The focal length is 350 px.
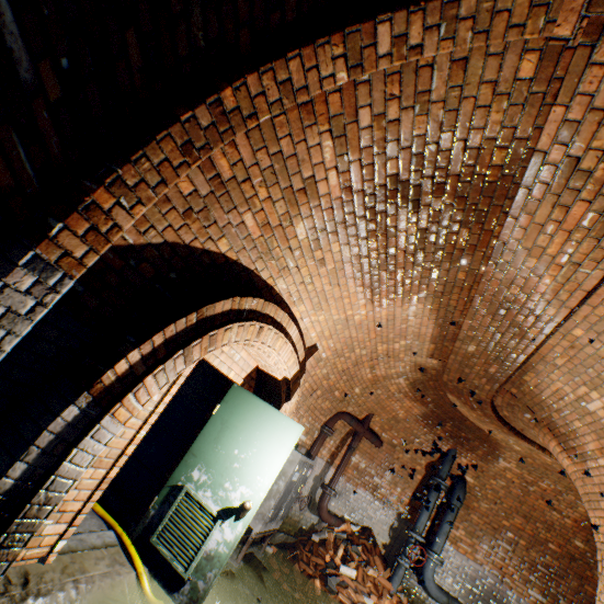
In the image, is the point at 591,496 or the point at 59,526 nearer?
the point at 59,526

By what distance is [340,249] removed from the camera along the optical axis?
11.6ft

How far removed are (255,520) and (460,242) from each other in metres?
4.96

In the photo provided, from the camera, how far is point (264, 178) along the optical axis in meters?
2.56

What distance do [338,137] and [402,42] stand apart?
663 mm

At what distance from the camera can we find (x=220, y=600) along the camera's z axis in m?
4.41

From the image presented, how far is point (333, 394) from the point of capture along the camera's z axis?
23.1ft

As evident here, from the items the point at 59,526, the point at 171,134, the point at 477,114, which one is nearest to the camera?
the point at 171,134

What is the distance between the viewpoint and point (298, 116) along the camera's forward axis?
230 cm

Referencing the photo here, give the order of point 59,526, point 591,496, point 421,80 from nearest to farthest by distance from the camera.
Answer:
point 421,80, point 59,526, point 591,496

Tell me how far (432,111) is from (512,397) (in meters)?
5.01

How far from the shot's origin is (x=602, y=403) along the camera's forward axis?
4028 millimetres

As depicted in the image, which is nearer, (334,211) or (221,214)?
(221,214)

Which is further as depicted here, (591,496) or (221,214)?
(591,496)

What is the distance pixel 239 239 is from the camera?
112 inches

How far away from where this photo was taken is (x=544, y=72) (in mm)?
2078

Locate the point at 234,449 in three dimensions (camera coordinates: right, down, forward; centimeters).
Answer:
(-80, 172, 405)

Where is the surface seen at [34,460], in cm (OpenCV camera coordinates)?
(-151, 89, 190)

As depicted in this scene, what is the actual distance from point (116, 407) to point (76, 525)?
166 cm

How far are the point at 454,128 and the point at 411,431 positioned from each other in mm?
7781

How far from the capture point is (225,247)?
2.80 m

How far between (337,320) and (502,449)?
6.09m

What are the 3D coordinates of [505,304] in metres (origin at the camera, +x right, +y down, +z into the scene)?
(2.15, 0.02, 3.82)
